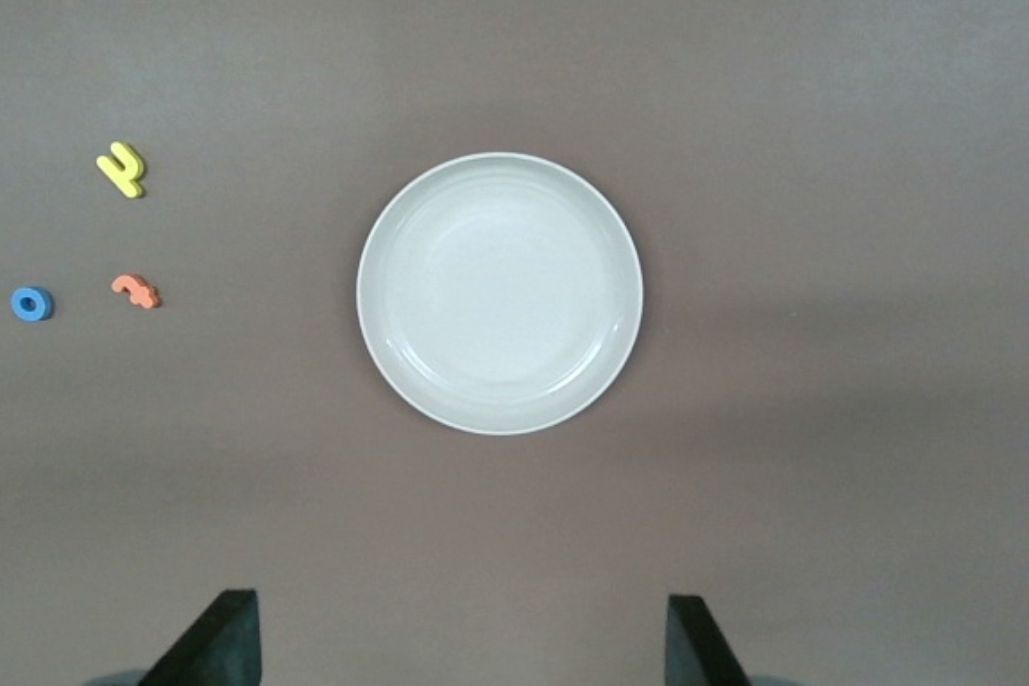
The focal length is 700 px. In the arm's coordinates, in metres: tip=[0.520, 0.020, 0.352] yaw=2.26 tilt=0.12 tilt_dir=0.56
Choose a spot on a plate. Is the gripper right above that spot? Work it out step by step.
Plate: at (500, 291)
Where the gripper would land: (502, 326)
Error right in the picture ≈ -0.001 m
Error up in the picture ≈ 0.025 m
Picture right, in the arm's axes = (cos(yaw), sin(yaw)) = (cos(2.26), sin(2.26)) = (-0.636, 0.772)
Picture up, in the arm's axes = (-sin(yaw), cos(yaw)) = (-0.772, -0.636)
Move = error right × picture right + error up × picture up = -0.001 × (-0.636, 0.772) + 0.025 × (-0.772, -0.636) = (-0.019, -0.017) m
Goal = tip + move = (0.520, 0.020) + (-0.019, -0.017) = (0.501, 0.003) m
Distance to move = √((-0.019)² + (-0.017)²) = 0.025 m
Lined up (within 0.02 m)? 0.025 ≥ 0.02, so no
